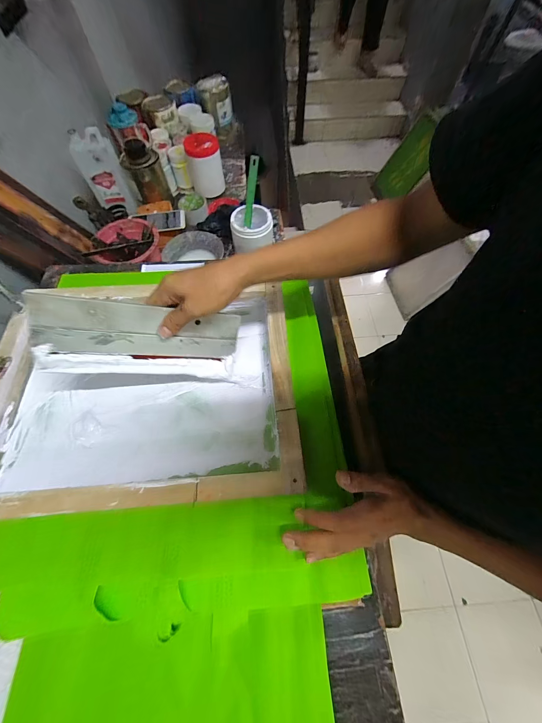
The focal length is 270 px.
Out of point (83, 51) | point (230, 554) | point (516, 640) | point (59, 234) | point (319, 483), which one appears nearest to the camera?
point (230, 554)

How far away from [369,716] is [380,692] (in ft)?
0.101

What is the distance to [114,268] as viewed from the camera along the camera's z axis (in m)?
0.567

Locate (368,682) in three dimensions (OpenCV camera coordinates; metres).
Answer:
(0.146, 0.482, 0.409)

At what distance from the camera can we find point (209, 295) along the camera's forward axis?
1.055 ft

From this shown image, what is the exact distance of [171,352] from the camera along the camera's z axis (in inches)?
14.89

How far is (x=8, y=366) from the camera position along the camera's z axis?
1.363ft

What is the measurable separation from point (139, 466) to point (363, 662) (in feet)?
1.488

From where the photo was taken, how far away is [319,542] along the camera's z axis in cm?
29.8

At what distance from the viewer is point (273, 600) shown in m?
0.325

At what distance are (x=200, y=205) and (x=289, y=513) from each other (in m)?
0.885

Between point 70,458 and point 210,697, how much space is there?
0.729m

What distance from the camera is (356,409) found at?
17.69 inches

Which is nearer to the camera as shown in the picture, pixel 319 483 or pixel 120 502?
pixel 120 502

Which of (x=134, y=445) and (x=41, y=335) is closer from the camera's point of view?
(x=41, y=335)

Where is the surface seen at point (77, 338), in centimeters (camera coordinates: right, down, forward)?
(-23.2, -2.7, 32.6)

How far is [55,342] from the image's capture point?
1.047 ft

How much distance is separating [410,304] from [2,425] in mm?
1699

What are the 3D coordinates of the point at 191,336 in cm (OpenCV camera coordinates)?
(-11.0, -3.5, 37.8)

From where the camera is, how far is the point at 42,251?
58.9 cm

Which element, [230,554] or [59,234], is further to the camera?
[59,234]

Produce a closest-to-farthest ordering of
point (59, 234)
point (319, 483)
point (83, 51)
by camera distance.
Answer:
point (319, 483) < point (59, 234) < point (83, 51)

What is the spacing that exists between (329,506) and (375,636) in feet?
0.847
